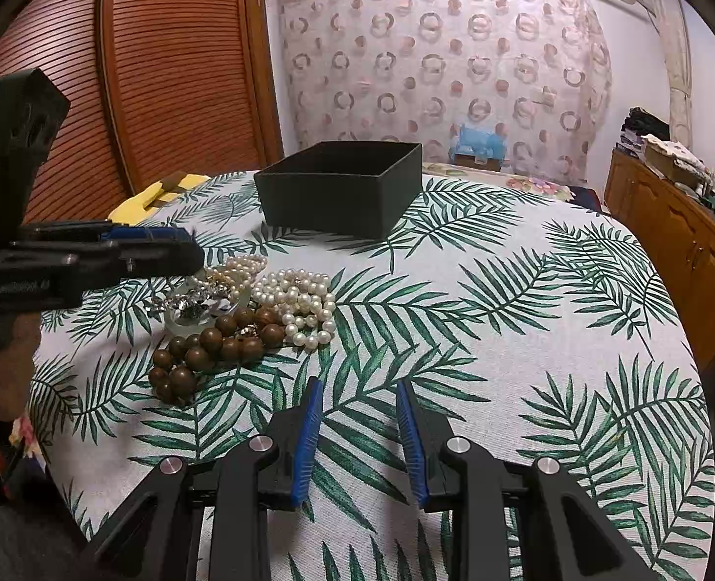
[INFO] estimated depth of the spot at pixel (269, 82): 183.8 cm.
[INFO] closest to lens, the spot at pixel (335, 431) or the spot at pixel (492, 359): The spot at pixel (335, 431).
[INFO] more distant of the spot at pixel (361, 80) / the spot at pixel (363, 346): The spot at pixel (361, 80).
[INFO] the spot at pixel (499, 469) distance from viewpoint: 6.4 cm.
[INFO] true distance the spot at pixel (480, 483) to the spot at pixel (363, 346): 11.2 cm.
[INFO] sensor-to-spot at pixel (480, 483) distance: 5.8 cm.
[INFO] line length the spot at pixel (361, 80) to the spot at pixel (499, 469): 230.3 cm.
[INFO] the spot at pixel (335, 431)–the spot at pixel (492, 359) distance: 9.1 cm.
